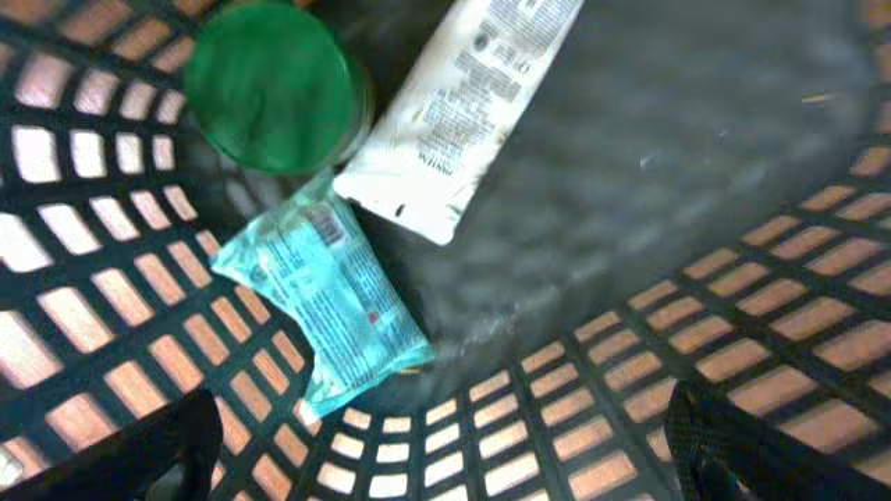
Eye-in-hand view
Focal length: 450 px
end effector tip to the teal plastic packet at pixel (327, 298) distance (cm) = 15.6
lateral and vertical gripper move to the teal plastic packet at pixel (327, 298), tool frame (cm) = 6.2 left, 5.5 down
